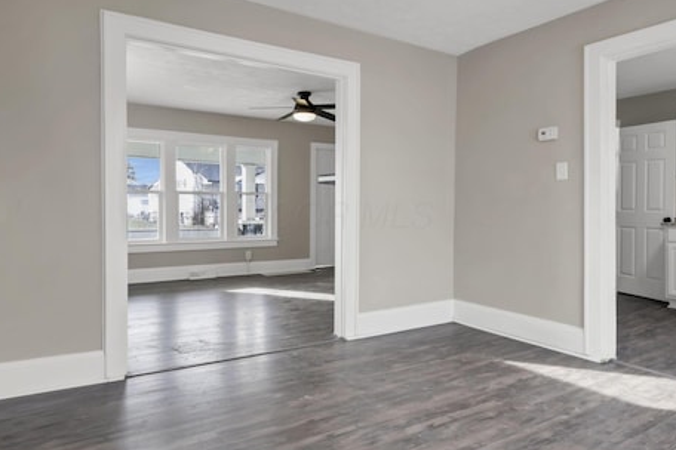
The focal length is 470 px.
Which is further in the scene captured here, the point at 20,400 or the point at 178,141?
the point at 178,141

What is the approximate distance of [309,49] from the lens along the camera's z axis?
3633mm

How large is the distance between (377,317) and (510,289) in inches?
46.2

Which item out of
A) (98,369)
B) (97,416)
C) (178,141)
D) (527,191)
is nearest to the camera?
(97,416)

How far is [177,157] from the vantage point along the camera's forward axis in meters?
7.10

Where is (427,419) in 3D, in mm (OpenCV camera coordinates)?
(465, 1010, 2443)

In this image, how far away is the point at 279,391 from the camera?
280cm

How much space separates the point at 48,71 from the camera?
2.71 m

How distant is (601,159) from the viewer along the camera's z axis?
335cm

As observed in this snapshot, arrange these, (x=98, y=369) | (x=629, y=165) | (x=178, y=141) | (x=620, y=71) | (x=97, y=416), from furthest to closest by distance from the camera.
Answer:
(x=178, y=141) > (x=629, y=165) > (x=620, y=71) > (x=98, y=369) > (x=97, y=416)

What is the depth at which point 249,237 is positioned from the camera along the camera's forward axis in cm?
783

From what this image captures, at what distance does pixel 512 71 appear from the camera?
3964 mm

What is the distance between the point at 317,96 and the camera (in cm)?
611

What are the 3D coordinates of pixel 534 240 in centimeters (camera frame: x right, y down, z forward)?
(162, 13, 385)

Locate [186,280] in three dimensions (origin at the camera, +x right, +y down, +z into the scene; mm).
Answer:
(-2271, 826, 6983)

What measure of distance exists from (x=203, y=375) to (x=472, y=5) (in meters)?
3.20

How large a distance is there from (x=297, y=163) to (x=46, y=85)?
553cm

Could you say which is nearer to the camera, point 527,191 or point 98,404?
point 98,404

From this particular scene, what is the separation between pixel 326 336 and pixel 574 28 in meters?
3.12

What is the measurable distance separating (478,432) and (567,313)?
1732 millimetres

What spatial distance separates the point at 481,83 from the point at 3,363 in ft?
13.6

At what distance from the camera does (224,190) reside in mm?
7558

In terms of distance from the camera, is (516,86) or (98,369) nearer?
(98,369)
